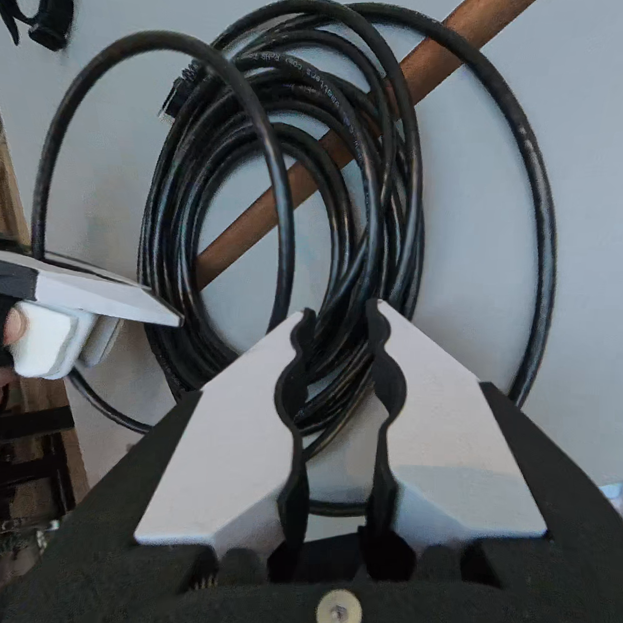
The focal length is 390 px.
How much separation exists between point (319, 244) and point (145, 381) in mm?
179

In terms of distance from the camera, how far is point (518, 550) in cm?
5.5

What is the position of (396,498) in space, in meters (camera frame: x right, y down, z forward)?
(0.016, 0.034, 0.066)

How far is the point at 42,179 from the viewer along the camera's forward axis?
0.752 ft

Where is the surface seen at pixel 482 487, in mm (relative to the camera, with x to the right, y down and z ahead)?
(32, 32, 65)

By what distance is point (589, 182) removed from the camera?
123 millimetres

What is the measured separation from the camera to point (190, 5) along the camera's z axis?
0.260 meters

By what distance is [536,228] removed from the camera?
0.434ft

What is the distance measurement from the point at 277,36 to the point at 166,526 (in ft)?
0.713

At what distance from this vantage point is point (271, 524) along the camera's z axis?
2.65 inches

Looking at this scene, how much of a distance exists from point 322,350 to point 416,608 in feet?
0.428

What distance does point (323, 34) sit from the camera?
7.25 inches

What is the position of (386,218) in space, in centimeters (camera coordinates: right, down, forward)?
(3.2, -3.6, 15.9)

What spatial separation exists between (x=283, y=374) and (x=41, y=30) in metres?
0.396

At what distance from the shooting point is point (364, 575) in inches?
7.16

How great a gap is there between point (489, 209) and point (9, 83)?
1.696 feet

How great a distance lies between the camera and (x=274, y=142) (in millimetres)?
154
